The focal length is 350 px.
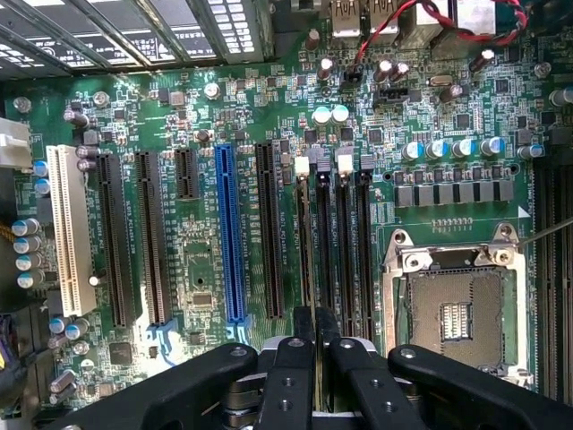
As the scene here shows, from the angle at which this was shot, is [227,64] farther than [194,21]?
Yes

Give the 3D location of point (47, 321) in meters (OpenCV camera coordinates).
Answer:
(-0.128, 0.055, 0.187)

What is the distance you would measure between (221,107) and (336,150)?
0.064 m

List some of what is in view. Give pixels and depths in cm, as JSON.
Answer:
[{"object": "green motherboard", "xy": [205, 250], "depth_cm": 19.0}, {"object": "ram", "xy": [309, 260], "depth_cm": 18.5}]

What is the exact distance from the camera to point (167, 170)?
18.8cm

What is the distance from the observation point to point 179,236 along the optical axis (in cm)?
19.0

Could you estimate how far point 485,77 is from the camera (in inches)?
7.16

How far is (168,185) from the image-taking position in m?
0.188

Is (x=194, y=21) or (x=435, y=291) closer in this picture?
(x=194, y=21)

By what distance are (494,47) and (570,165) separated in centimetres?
7.2

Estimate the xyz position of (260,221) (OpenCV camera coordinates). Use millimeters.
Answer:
(-14, 1, 186)

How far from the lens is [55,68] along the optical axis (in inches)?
6.88

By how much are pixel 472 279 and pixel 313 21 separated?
0.157 metres

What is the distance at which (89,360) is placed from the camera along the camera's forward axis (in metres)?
0.194

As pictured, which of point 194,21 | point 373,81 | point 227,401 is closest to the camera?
point 227,401

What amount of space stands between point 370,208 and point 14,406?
0.201 metres

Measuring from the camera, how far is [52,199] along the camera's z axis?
173mm

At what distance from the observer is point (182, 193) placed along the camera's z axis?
18.2 cm
